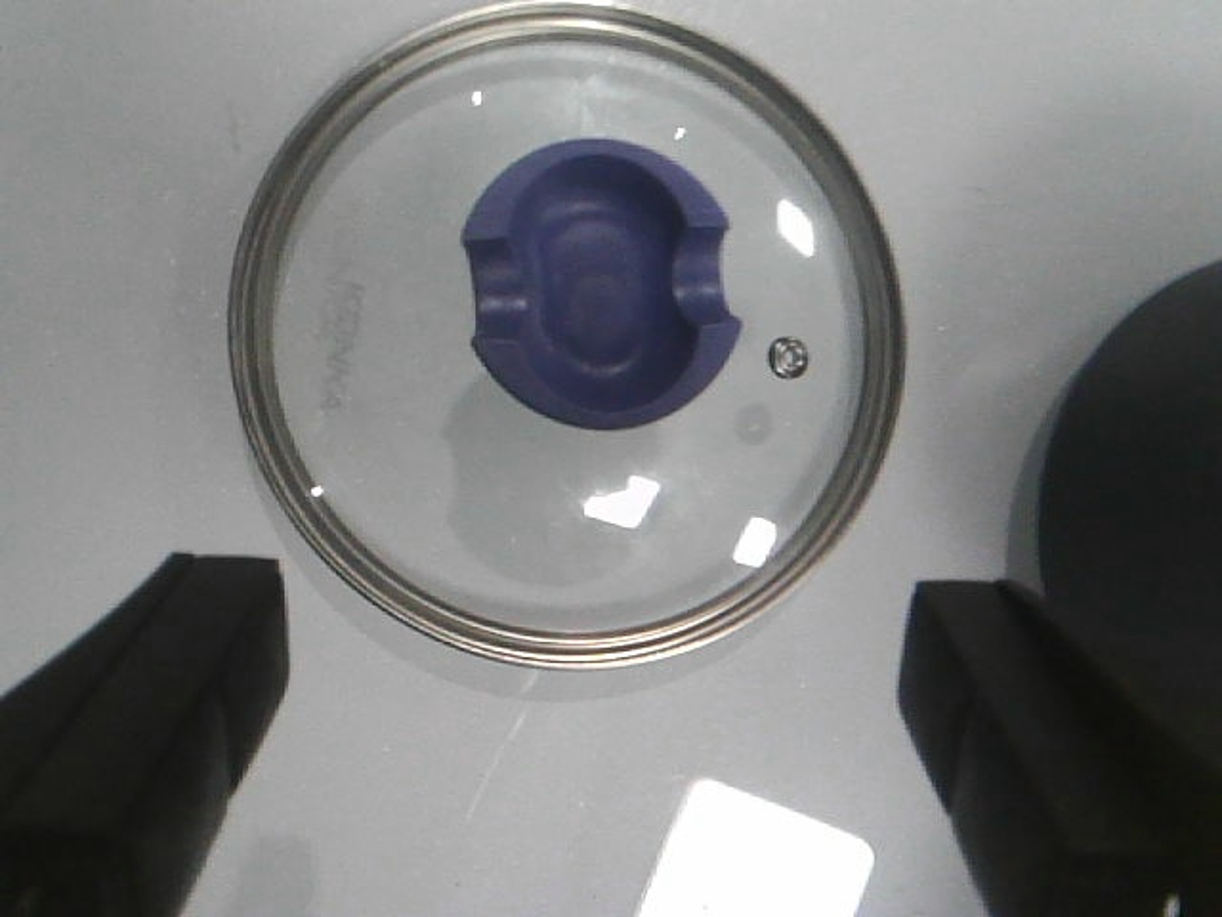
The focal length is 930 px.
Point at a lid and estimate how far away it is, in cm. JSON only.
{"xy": [566, 339], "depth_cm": 20.1}
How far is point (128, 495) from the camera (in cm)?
23.3
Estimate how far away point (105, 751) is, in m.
0.07
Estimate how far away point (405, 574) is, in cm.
23.9
